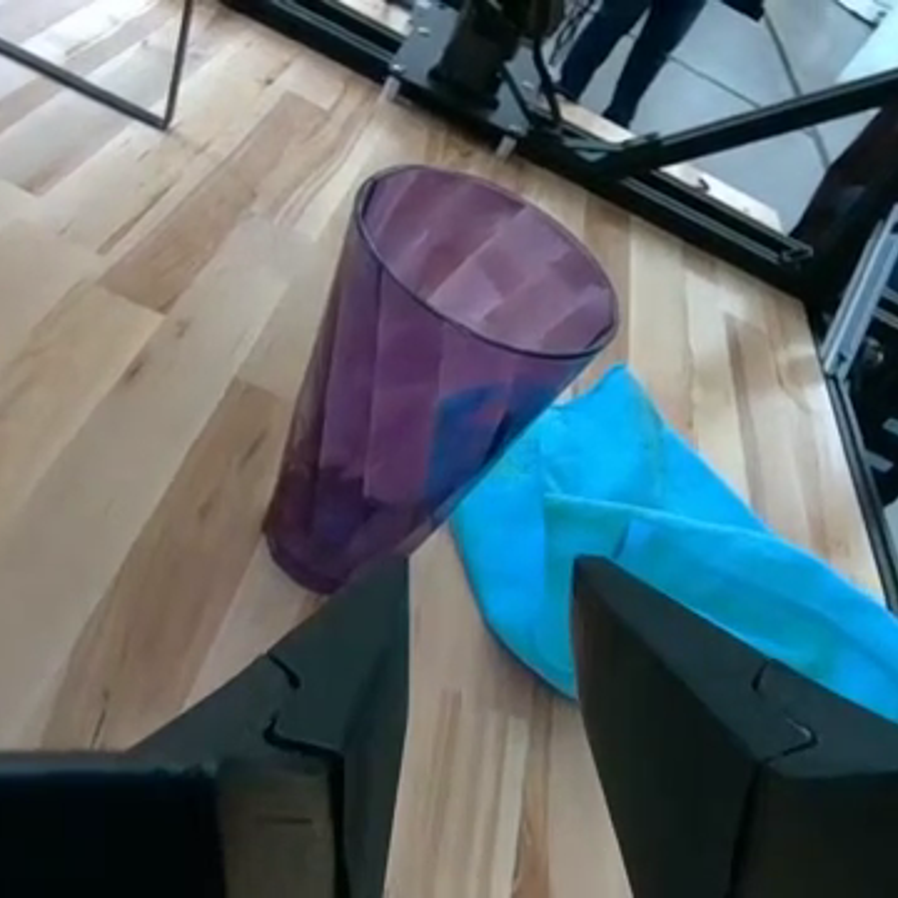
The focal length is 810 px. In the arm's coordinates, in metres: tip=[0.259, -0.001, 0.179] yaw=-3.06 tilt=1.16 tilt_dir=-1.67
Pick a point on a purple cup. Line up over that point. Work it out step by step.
Purple cup: pixel (427, 375)
Spot straight below the gripper: below the picture
Offset right in the picture ~ 0.014 m
Offset up in the picture ~ 0.122 m
Picture right, in the arm's axes = (cos(yaw), sin(yaw)) = (cos(-3.06), sin(-3.06)) = (-0.997, -0.082)
Picture up, in the arm's axes = (-sin(yaw), cos(yaw)) = (0.082, -0.997)
Move = offset right * picture right + offset up * picture up = 0.014 * (-0.997, -0.082) + 0.122 * (0.082, -0.997) = (-0.004, -0.123) m
Goal = tip + move = (0.259, -0.001) + (-0.004, -0.123) = (0.255, -0.124) m
Distance to move = sqrt((-0.004)**2 + (-0.123)**2) = 0.123 m
Already lined up (within 0.02 m)? 0.123 >= 0.02, so no
